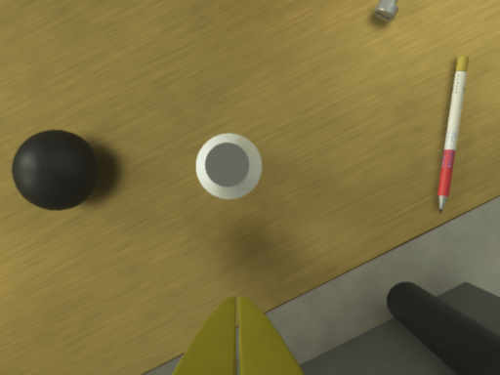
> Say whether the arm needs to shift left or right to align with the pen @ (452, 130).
right
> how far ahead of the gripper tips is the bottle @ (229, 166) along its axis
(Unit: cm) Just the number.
13.8
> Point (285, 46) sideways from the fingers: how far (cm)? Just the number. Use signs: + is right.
4.5
